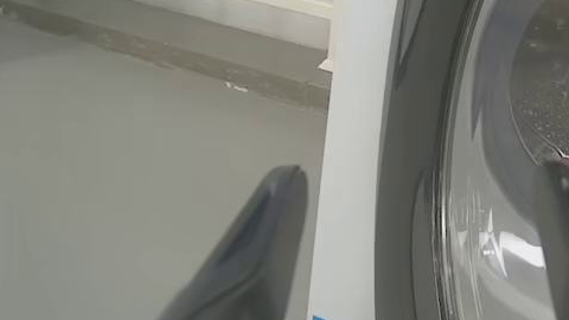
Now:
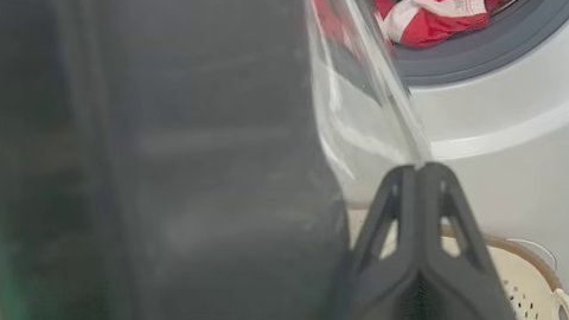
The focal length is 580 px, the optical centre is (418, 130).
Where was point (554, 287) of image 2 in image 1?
out of view
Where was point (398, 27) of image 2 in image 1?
out of view
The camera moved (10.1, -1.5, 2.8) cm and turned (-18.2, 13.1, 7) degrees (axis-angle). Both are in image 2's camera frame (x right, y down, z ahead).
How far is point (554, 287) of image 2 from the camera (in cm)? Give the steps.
Same point in image 1: out of view, so can't triangulate
Depth by eye ≈ 60.9 cm
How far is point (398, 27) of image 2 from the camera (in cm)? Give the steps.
Same point in image 1: out of view, so can't triangulate
Depth by eye ≈ 55.8 cm
